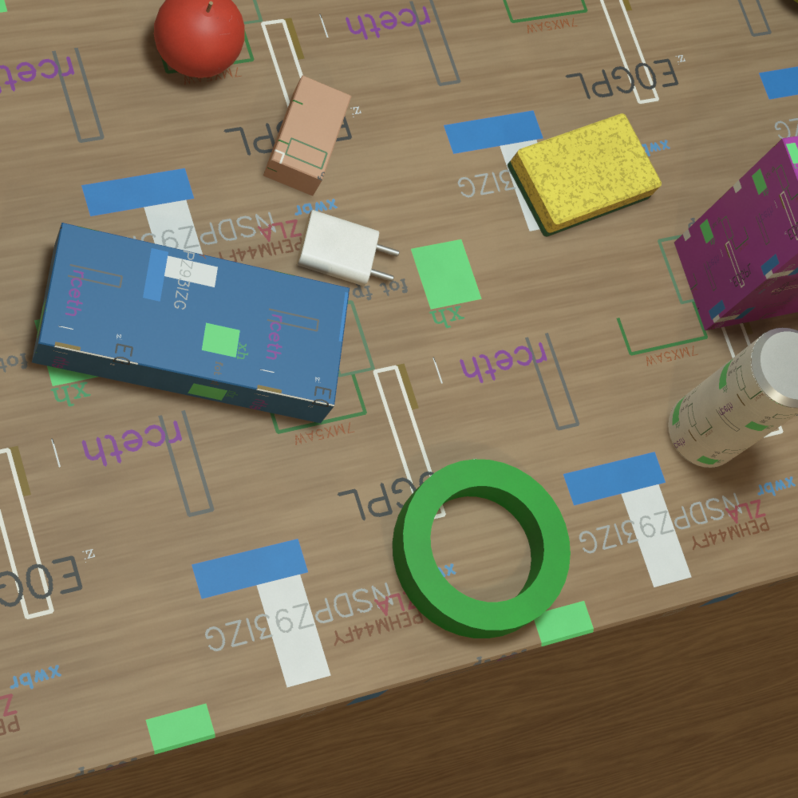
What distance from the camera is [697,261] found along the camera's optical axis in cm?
136.0

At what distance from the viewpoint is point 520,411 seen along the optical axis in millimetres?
1306

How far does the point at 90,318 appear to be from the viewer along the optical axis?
1.201 metres

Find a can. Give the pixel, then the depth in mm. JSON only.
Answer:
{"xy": [739, 401], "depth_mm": 1239}

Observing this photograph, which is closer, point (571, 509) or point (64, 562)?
point (64, 562)

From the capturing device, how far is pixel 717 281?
134.0 centimetres

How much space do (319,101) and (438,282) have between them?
0.144 m

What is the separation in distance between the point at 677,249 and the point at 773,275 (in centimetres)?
11.5

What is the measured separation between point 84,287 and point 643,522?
0.398m

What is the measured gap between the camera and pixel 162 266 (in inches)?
48.28

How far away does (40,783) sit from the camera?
3.727 ft

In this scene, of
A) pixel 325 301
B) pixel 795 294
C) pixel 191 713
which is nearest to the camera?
pixel 191 713

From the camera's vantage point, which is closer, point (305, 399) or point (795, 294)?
point (305, 399)

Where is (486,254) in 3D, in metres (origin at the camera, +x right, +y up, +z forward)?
(0.060, 0.099, 1.338)

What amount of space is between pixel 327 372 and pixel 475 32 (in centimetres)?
30.8

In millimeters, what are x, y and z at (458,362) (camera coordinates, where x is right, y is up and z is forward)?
(39, 24, 1304)

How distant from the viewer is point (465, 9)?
139.9 centimetres

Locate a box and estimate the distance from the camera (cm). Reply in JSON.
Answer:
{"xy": [191, 324], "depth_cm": 121.9}

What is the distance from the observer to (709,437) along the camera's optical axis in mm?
1287
